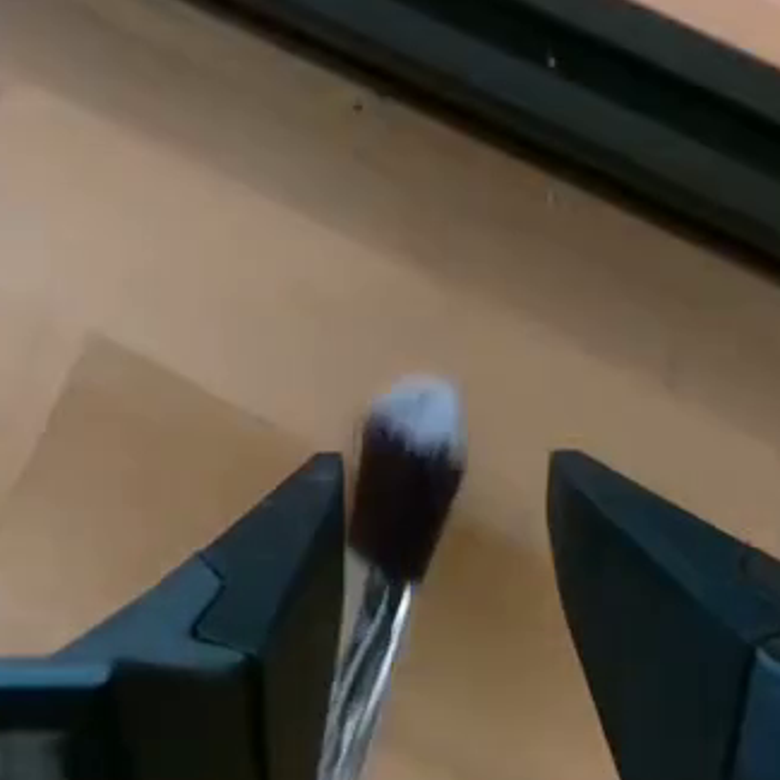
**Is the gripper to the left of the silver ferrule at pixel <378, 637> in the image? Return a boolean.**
false

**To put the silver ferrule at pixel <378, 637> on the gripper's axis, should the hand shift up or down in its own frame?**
Go down.

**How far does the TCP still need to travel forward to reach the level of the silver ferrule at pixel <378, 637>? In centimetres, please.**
Roughly 0.5 cm ahead of the tips.

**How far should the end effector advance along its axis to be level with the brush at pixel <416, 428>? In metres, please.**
It's 0.015 m.

